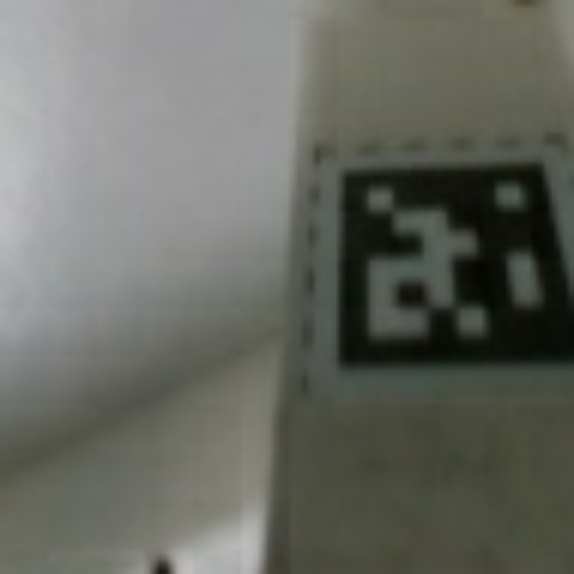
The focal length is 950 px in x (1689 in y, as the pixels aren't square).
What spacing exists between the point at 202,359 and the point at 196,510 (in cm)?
1.9

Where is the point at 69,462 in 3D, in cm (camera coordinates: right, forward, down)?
(-3.6, 16.2, 1.6)

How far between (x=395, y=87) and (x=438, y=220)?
18 millimetres

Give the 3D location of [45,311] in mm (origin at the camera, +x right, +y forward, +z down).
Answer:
(-39, 157, 2)

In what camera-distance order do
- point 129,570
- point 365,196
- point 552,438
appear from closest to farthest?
point 552,438, point 365,196, point 129,570

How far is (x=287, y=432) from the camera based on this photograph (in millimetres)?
76

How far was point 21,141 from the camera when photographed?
149mm

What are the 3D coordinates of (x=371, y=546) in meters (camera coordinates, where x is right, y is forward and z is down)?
(0.006, 0.069, 0.010)

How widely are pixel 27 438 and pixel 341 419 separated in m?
0.100

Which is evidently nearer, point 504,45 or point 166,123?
point 504,45

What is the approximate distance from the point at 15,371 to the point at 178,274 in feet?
0.095

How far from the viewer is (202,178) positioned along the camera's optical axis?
0.150 metres

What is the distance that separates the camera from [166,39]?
0.471 feet

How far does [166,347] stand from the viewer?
158mm

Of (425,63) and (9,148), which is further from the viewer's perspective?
(9,148)

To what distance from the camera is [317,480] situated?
7.3 centimetres

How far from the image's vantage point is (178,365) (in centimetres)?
15.9

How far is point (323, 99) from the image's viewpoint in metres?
0.106

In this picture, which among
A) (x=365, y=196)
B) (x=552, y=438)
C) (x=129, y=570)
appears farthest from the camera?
(x=129, y=570)

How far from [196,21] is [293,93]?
1.6 cm

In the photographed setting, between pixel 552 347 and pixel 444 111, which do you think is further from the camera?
pixel 444 111

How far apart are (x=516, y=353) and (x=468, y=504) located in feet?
0.039

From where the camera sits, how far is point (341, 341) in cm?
8.2
